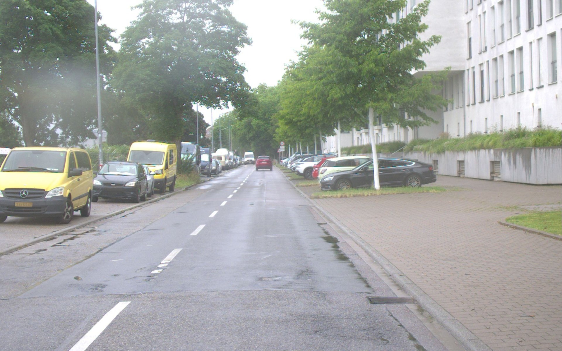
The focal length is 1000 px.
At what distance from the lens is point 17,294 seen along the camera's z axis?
444 inches

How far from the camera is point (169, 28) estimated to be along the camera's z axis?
205 ft

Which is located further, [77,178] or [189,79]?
[189,79]

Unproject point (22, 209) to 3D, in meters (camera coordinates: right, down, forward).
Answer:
(-6.12, 0.90, 23.93)

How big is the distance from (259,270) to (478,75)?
52.5 metres

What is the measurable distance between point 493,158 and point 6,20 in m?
43.1

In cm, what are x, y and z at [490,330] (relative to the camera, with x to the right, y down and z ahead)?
(176, 131, 835)

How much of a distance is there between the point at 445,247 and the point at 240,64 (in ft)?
166

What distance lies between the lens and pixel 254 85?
6438 centimetres

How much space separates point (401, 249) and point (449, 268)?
2356mm

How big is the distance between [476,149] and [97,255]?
36609mm

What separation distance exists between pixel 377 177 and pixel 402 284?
28.5 metres

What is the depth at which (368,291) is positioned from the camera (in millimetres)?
10917

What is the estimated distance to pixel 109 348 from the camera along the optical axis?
762 centimetres

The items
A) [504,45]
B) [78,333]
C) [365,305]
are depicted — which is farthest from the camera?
[504,45]

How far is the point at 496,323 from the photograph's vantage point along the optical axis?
859cm

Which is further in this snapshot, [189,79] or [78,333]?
[189,79]

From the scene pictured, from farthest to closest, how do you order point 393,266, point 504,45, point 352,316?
point 504,45 > point 393,266 > point 352,316

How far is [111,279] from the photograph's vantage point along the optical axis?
472 inches

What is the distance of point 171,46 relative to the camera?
61621 mm

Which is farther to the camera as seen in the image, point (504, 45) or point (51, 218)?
point (504, 45)

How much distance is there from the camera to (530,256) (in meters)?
13.3

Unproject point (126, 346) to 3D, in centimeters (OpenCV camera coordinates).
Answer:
(-117, 133, 768)
